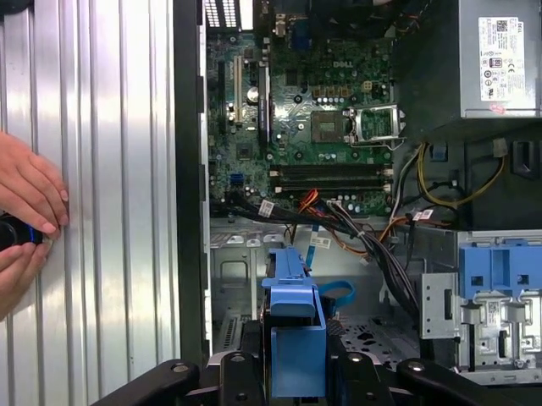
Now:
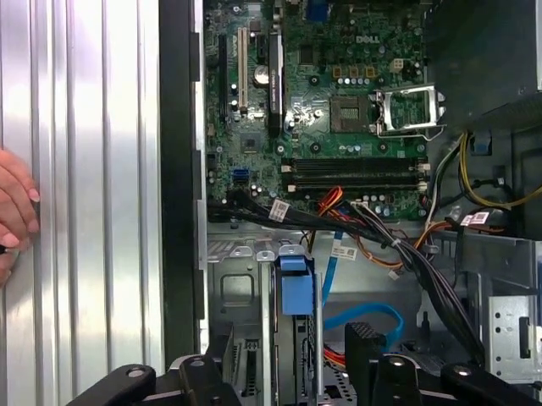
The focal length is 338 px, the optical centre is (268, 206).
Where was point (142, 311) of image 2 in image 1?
[155, 292]
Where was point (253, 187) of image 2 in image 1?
[247, 188]
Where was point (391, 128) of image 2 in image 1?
[362, 139]
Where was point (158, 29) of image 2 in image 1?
[173, 74]
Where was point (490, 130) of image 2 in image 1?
[446, 141]
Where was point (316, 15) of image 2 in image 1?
[299, 44]
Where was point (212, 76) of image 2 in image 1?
[213, 96]
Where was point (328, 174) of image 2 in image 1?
[309, 178]
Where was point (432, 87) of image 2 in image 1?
[395, 106]
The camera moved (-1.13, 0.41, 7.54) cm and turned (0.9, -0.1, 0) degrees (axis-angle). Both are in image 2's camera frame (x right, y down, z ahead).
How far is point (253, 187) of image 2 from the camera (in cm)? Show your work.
Same point in image 1: (247, 188)
Lens distortion: small
With the camera's turn undone = (247, 188) rotated by (-0.9, 0.1, 0) degrees = (248, 193)
Shift in y = 193 - 187 = 6 px, too small to triangulate
Depth: about 35.5 cm
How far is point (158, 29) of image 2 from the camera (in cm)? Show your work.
Same point in image 1: (173, 74)
Lens distortion: small
With the camera's turn undone = (173, 74) rotated by (-0.9, 0.1, 0) degrees = (174, 80)
Shift in y = 80 - 29 = 51 px
Pixels from centre = 80 - 206 = -126 px
Depth = (focal length * move down - pixels from centre * move ahead) / shift = (338 * 0.41 - (-126) * 7.54) / 51 = (138.58 - (-950.04)) / 51 = 1088.62 / 51 = 21.3 cm
